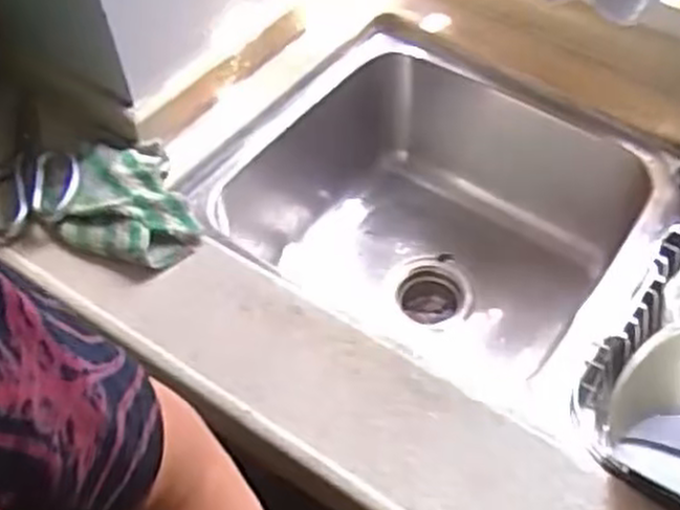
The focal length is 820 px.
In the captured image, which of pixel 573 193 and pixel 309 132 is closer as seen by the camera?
pixel 573 193

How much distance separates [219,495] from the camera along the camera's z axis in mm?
413

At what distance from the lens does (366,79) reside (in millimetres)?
1056

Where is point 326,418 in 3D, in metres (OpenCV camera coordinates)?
(-0.010, 0.132, 0.679)

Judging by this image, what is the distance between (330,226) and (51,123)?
0.358 meters

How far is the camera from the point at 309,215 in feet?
3.509

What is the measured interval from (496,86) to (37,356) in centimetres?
75.6

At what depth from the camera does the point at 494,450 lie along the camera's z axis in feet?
2.128

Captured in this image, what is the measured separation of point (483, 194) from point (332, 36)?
0.315m

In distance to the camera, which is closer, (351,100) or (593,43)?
(593,43)

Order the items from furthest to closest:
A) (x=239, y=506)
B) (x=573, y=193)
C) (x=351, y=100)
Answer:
(x=351, y=100), (x=573, y=193), (x=239, y=506)

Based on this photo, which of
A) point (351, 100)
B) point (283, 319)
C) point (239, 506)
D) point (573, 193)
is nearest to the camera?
point (239, 506)

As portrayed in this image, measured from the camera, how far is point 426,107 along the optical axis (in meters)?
1.038

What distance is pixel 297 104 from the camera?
36.30 inches

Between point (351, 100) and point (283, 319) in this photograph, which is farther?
point (351, 100)

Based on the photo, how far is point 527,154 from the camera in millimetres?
995

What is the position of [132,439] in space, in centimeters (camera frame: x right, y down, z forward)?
(-8.9, 8.0, 37.5)

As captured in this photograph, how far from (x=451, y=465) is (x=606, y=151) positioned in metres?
0.454

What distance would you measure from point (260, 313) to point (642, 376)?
35.8 centimetres

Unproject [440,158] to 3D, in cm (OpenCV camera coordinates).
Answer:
(13.4, -12.8, 107.5)

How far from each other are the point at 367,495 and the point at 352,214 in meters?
0.525

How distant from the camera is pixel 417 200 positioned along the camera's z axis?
1096mm

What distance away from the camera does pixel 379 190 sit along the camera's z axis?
1117 millimetres
